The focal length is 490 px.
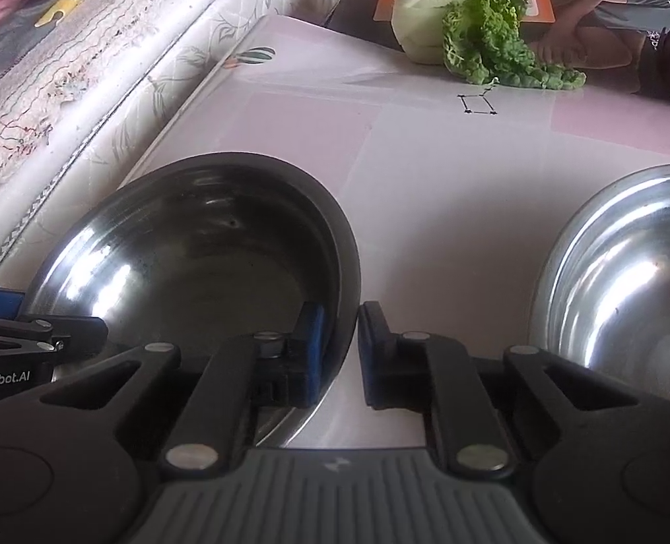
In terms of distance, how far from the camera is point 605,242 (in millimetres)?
171

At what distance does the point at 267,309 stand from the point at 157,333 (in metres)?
0.051

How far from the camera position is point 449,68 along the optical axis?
33.1 centimetres

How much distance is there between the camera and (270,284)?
0.198 meters

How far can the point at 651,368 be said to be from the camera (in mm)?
171

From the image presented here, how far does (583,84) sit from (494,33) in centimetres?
8.7

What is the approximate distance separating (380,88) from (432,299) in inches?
6.48

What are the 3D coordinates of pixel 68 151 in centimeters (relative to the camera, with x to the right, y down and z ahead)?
(-22.3, -9.3, 36.0)

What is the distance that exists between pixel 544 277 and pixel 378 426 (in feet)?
0.286

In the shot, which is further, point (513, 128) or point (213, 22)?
point (213, 22)

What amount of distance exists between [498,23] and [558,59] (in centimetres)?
9.2

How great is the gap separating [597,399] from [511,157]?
205 millimetres

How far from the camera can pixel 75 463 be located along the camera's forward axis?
0.178 feet

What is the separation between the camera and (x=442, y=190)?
253 millimetres

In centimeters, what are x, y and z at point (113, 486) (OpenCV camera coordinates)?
(-2.6, 2.7, 5.1)

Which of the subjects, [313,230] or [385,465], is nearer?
[385,465]

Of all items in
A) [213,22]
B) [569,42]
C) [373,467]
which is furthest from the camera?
[213,22]

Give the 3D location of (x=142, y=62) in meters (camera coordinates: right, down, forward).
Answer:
(-0.179, -0.187, 0.400)

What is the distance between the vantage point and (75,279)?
202mm

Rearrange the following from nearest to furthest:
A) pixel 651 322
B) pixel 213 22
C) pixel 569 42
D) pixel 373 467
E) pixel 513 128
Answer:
pixel 373 467 < pixel 651 322 < pixel 513 128 < pixel 569 42 < pixel 213 22

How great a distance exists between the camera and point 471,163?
0.258m

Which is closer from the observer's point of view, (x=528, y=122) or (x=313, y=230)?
(x=313, y=230)

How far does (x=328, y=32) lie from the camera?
16.22 inches
